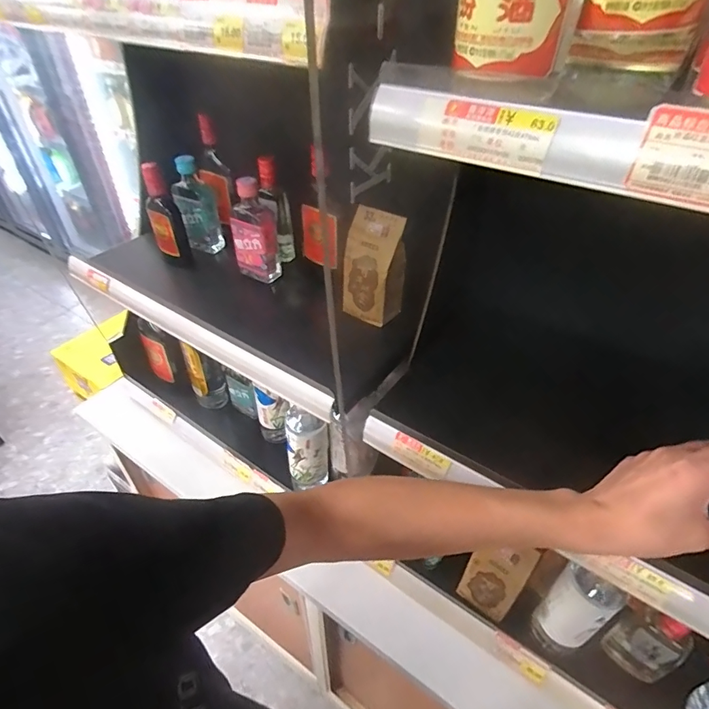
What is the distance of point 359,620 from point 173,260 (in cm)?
63.3

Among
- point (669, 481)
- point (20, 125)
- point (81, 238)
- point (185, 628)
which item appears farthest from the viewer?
point (81, 238)

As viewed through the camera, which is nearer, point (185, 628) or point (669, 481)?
point (185, 628)

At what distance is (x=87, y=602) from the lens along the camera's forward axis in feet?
0.751

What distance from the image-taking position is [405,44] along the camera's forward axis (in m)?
0.385

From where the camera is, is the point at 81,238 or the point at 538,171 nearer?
the point at 538,171

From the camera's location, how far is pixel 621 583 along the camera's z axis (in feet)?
1.268

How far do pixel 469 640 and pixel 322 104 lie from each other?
67.1 centimetres

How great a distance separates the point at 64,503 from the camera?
0.259 m

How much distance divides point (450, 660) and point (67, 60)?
97.0 cm

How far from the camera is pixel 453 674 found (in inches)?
24.20

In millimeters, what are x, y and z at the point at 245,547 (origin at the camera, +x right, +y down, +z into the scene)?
(-76, 134, 309)

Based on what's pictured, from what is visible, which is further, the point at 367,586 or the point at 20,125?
the point at 20,125

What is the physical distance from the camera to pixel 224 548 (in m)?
0.300

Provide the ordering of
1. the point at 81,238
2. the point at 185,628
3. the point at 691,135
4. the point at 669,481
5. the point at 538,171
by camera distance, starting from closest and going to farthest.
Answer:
the point at 691,135 < the point at 538,171 < the point at 185,628 < the point at 669,481 < the point at 81,238

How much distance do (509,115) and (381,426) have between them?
0.325m

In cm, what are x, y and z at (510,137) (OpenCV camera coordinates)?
(8.6, -12.0, 24.4)

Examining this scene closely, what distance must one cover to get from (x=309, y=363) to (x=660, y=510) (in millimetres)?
437

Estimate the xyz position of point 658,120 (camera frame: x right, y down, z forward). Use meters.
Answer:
(0.144, -0.111, 0.211)

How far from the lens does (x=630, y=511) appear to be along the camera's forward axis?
0.334m

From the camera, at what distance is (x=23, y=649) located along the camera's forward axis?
205mm

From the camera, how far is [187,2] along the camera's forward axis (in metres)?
0.310

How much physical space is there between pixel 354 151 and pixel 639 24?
0.598 feet
